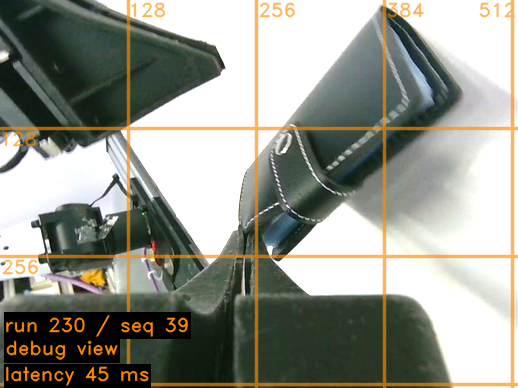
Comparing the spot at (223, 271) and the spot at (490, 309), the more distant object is the spot at (490, 309).
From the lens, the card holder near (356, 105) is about 112 millimeters away.
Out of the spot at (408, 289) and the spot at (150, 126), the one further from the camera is the spot at (150, 126).
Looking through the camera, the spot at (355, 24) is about 154 millimeters away.
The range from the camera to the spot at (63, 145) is 164 millimeters.
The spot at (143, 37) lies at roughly 162 millimeters from the camera.
